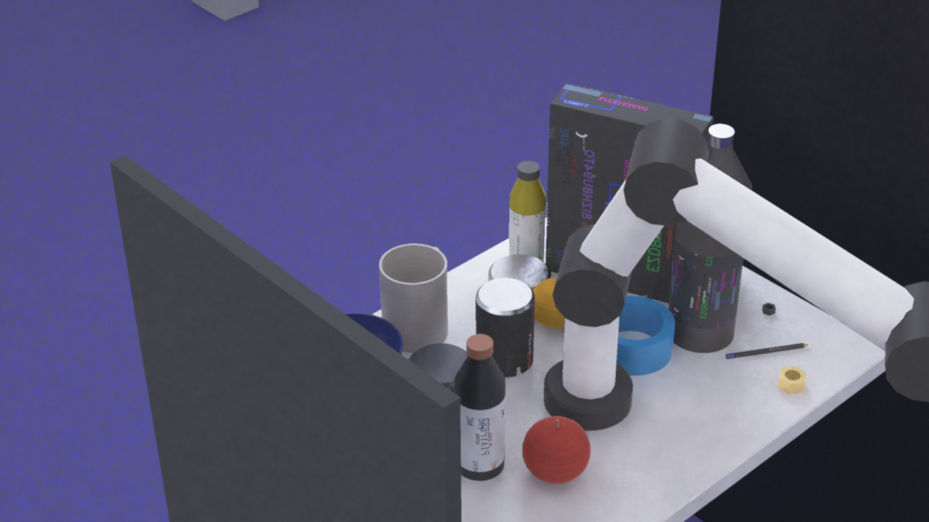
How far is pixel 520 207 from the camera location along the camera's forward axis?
215.5cm

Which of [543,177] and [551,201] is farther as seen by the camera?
[543,177]

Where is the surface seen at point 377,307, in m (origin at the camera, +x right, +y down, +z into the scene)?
(-0.190, 0.101, 3.501)

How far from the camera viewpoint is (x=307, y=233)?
3.722 m

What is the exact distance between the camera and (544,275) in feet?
7.051

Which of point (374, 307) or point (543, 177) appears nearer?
point (374, 307)

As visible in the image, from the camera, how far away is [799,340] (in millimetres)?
2091

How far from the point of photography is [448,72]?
14.144 ft

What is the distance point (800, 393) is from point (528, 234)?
1.396 ft

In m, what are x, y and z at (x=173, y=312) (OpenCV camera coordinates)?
(-0.322, 0.057, 1.773)

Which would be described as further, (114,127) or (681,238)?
(114,127)

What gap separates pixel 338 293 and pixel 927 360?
2.096 m

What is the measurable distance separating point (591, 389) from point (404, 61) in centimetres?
253.8

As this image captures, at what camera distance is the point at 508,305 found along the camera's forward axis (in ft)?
6.484

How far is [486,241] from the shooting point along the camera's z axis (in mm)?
3692

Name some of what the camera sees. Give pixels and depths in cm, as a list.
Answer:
- nut (792, 380): 202.8 cm
- bottle (528, 212): 215.7 cm

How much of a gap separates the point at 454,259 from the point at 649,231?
1862mm

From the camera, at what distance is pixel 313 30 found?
14.776 feet
